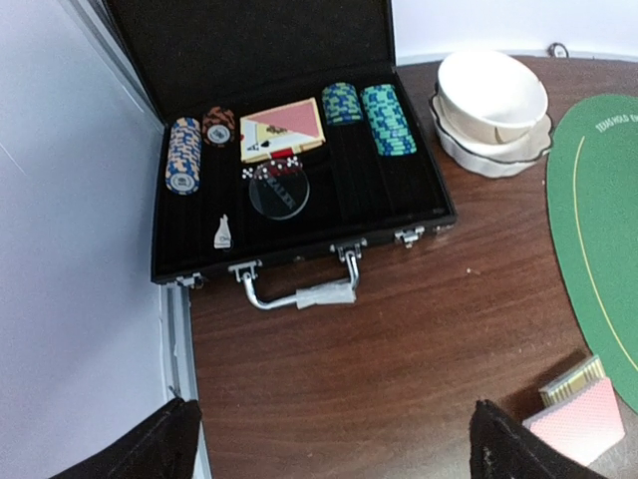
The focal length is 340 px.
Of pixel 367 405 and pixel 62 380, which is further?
pixel 367 405

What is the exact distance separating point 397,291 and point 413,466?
0.160m

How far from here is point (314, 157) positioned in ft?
1.117

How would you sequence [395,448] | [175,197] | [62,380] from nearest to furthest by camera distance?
[62,380], [395,448], [175,197]

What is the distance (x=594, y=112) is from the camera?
338mm

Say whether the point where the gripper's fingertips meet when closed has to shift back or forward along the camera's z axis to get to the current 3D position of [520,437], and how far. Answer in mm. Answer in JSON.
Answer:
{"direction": "back", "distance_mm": 28}

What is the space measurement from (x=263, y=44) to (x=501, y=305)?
365 millimetres

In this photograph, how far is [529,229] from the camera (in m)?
0.301

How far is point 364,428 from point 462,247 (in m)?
0.189

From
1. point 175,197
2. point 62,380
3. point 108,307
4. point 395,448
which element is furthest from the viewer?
point 175,197

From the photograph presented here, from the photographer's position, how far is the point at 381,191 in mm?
315

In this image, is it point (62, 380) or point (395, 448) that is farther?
point (395, 448)

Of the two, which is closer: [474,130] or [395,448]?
[395,448]

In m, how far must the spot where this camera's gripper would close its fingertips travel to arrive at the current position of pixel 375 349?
0.198

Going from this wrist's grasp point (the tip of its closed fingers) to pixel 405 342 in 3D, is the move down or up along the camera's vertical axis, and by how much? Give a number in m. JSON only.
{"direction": "down", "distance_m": 0.029}

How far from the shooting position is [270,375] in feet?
0.944

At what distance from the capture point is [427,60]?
0.402 meters

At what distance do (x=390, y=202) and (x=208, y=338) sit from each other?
0.715 ft

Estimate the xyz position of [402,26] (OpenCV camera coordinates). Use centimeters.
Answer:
(9.9, -29.6, 37.1)

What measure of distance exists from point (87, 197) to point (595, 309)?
51.5 centimetres

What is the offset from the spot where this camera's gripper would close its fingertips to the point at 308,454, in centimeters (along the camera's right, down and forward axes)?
(-1.8, 12.7, 16.5)

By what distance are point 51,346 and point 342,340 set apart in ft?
0.810

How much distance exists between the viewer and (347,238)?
28.9 cm

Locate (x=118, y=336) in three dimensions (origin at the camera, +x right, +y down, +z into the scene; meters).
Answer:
(-0.207, 0.086, 0.281)

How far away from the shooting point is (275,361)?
0.958 feet

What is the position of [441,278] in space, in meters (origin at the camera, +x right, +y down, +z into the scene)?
(0.105, 0.027, 0.298)

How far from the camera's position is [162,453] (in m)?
0.073
